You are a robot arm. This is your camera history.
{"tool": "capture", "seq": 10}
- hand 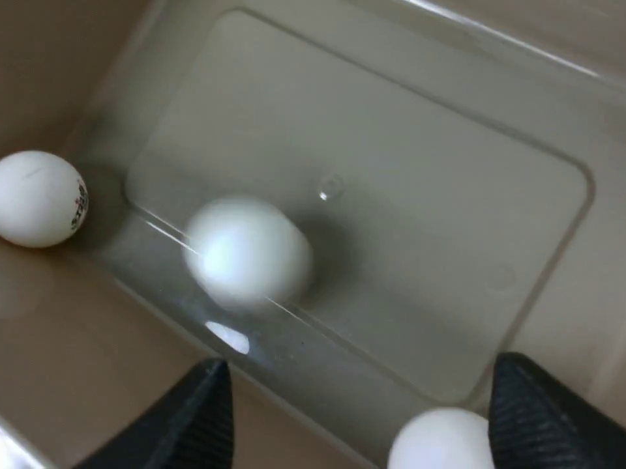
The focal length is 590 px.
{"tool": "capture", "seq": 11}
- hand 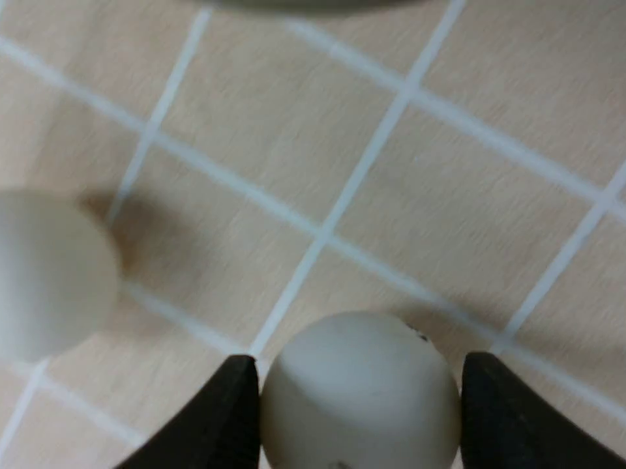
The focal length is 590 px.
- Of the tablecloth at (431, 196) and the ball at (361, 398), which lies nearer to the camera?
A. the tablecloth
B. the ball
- B
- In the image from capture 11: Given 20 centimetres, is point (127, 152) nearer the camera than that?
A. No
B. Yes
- B
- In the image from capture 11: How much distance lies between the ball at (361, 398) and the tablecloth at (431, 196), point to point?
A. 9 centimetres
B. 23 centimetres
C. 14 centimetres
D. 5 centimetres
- D
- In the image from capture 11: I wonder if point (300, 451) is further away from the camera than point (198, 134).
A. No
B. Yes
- A
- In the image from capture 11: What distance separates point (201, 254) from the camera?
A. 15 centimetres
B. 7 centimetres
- A
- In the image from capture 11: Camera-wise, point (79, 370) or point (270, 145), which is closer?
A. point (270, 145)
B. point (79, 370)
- A
